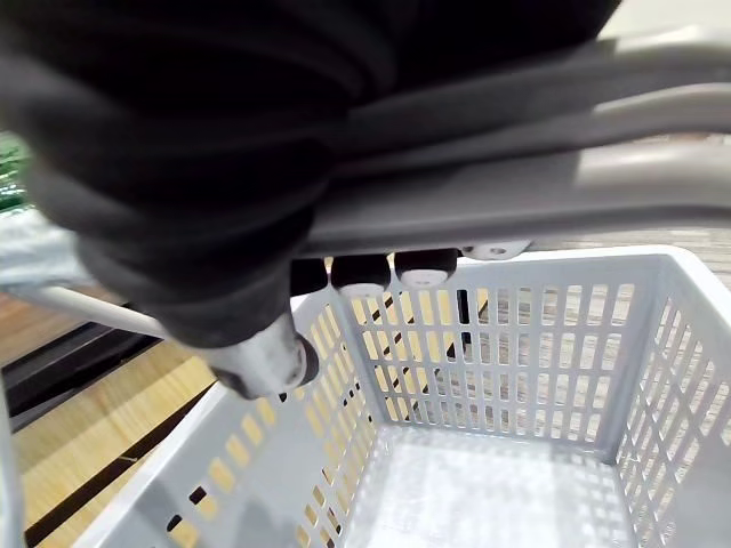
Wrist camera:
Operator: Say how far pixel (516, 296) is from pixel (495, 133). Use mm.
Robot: Around 234 millimeters, point to point.
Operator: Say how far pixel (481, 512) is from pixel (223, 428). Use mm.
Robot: Around 237 millimeters, point to point.
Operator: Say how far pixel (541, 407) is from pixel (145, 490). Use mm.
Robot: Around 302 millimeters, point to point.
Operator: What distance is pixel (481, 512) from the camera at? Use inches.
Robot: I'd say 11.7 inches.
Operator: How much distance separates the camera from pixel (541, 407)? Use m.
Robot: 0.308 meters from the camera.
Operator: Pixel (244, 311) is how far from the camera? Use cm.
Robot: Approximately 6.6 centimeters.
